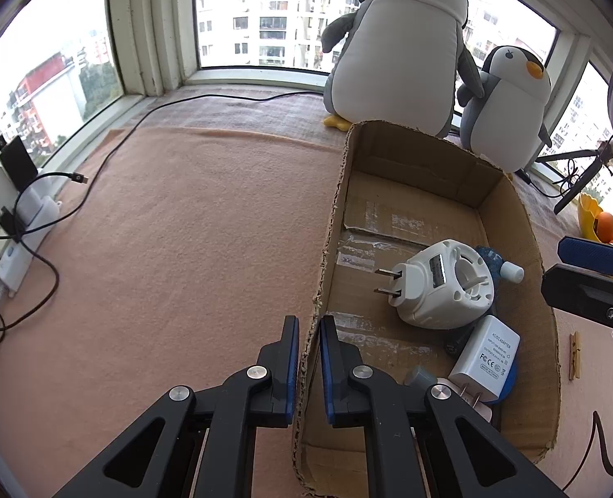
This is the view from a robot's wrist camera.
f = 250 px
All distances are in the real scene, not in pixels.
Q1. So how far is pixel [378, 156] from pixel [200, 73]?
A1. Approximately 41 cm.

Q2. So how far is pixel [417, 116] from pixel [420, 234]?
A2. Approximately 17 cm.

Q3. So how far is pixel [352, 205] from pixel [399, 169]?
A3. Approximately 7 cm.

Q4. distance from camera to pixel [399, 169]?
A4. Approximately 23 cm.

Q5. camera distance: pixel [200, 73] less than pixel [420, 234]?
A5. No.

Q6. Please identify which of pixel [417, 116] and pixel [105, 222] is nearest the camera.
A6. Pixel [105, 222].

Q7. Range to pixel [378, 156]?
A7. Approximately 23 cm.

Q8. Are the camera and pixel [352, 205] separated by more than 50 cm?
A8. No.

